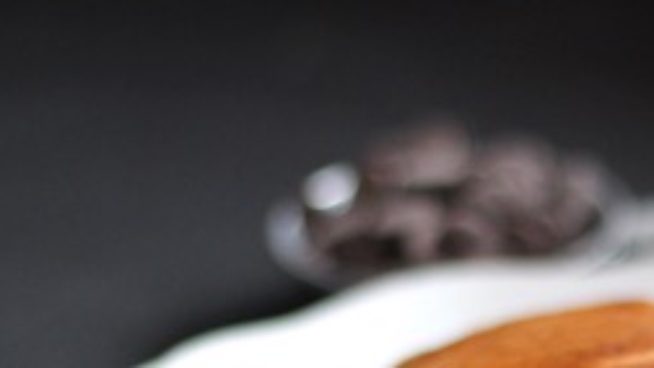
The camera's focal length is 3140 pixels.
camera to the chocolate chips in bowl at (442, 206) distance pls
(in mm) 644 millimetres
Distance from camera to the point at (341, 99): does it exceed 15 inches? yes
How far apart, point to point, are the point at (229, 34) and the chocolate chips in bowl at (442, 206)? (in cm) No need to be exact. 17 centimetres
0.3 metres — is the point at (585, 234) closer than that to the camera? no
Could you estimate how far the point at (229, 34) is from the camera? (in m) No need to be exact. 0.80 metres
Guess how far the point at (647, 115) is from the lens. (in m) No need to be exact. 0.73 metres
